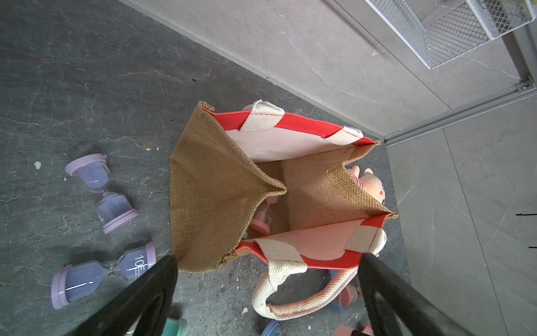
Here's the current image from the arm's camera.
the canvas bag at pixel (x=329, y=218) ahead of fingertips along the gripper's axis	17.4 centimeters.
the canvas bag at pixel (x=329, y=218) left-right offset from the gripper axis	Right 10.1 centimeters.
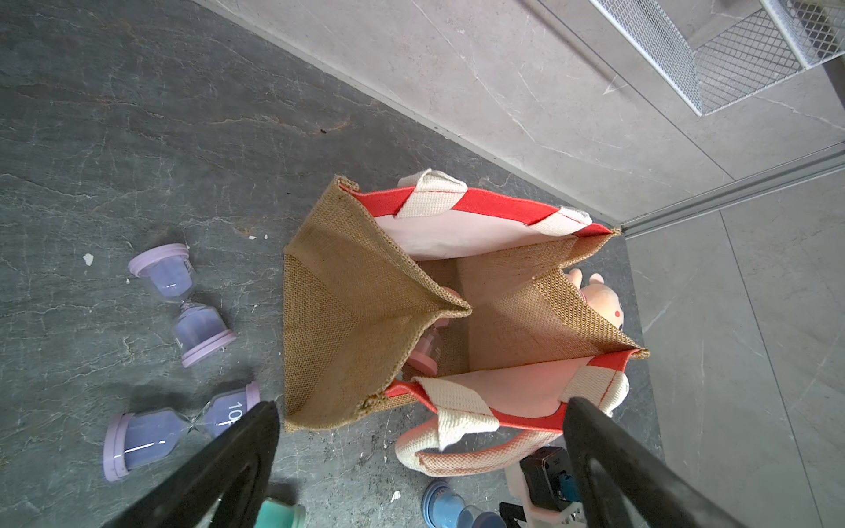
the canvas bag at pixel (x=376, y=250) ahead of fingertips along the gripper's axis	10.4 centimeters.
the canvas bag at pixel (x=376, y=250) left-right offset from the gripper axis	Left 2.8 centimeters.
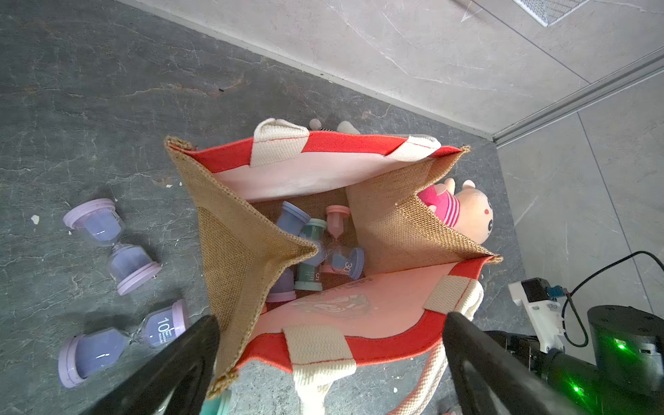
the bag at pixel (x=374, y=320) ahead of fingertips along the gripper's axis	6.8 centimeters.
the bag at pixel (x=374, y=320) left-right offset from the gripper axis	Right 3.6 centimeters.
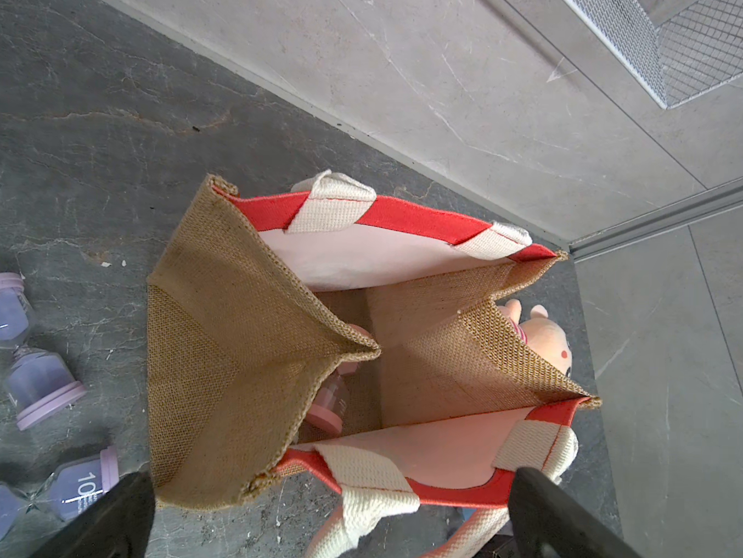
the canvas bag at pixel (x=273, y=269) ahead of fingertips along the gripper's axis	9.5 centimeters.
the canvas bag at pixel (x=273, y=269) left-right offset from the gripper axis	Left 2.7 centimeters.
